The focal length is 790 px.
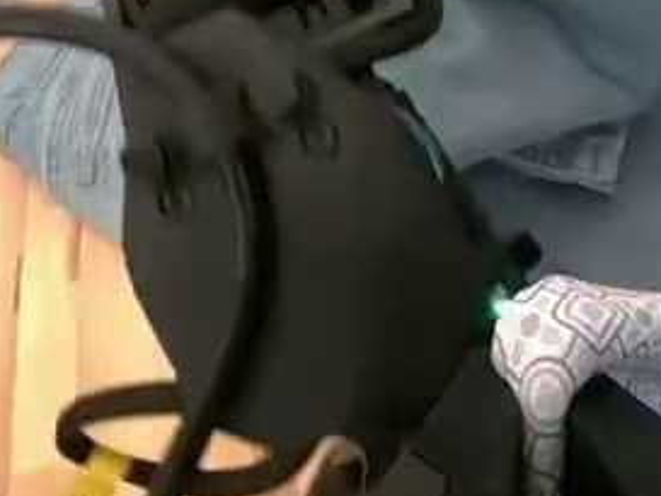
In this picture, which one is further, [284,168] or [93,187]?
[93,187]

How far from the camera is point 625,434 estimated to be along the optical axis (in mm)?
74

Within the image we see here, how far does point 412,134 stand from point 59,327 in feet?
1.364

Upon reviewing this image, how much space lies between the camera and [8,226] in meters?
0.565

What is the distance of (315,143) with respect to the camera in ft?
0.461

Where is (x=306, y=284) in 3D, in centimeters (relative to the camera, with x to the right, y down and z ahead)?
(-0.4, 0.7, 14.5)

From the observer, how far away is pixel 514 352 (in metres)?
0.088

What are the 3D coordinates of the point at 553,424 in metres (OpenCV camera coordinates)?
(0.025, 0.020, 0.084)

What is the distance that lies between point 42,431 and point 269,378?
373 mm

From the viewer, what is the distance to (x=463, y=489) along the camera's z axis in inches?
2.55

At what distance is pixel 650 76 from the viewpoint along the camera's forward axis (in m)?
0.344

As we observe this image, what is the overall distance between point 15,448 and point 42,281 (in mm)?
106

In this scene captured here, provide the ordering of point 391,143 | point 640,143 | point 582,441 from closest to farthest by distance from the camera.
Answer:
point 582,441, point 391,143, point 640,143

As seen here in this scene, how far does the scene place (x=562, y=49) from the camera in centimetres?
34.7

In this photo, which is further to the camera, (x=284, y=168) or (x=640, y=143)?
(x=640, y=143)

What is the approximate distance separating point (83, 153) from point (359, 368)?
41.4 centimetres

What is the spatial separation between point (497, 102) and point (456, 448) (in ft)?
0.971

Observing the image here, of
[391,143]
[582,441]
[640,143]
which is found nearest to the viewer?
[582,441]

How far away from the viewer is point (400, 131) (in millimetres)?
137

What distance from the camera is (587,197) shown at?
1.293ft

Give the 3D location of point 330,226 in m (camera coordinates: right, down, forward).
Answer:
(0.001, -0.004, 0.142)

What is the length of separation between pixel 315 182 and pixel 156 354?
355 mm
